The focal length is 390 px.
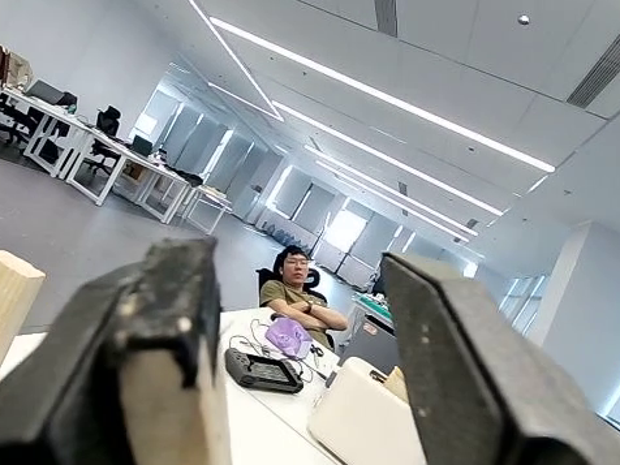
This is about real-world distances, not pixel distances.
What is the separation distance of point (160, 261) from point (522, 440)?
6.4cm

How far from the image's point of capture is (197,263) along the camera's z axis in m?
0.073

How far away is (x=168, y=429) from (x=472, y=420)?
4.8cm

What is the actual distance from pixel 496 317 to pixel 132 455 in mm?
65

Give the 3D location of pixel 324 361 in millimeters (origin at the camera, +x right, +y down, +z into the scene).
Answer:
(45, 391, 1171)

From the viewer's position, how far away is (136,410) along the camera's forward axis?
0.060m

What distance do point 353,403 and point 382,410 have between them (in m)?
0.054

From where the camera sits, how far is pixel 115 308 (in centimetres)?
6.4

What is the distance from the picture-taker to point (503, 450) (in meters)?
0.054

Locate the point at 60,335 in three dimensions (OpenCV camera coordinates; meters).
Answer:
(-0.038, 0.016, 0.059)

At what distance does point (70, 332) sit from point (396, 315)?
2.37 inches

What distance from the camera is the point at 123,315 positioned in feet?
0.197

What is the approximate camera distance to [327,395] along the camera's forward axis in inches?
29.14

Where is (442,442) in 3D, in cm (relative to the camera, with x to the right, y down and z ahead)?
(2.3, 3.6, 6.6)

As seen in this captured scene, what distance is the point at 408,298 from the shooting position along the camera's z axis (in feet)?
0.252

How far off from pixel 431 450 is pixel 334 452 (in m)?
0.742

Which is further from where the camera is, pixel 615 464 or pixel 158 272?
pixel 158 272

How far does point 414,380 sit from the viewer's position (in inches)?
2.94

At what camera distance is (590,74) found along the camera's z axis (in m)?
2.347
